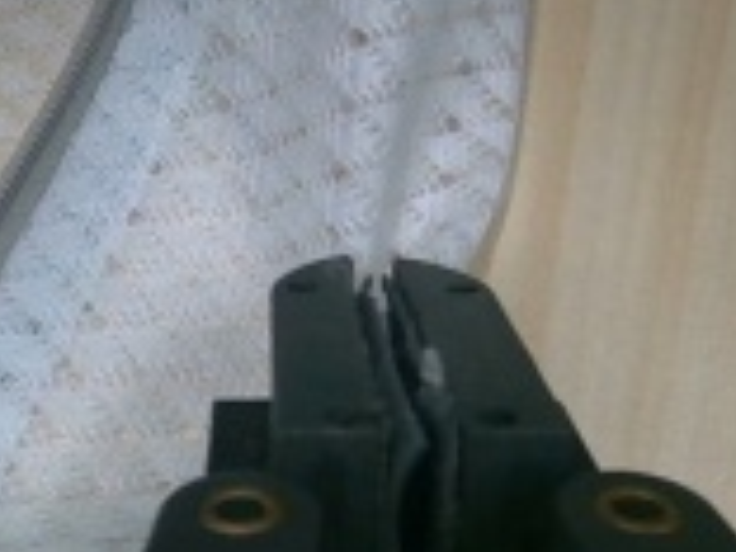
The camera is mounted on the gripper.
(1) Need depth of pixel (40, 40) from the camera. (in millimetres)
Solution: 127 millimetres
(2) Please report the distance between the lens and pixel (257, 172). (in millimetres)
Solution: 108 millimetres
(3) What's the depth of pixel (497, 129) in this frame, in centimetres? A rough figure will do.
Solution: 12 centimetres
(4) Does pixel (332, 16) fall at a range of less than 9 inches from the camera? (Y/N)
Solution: Y
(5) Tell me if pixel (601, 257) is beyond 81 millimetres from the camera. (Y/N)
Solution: Y
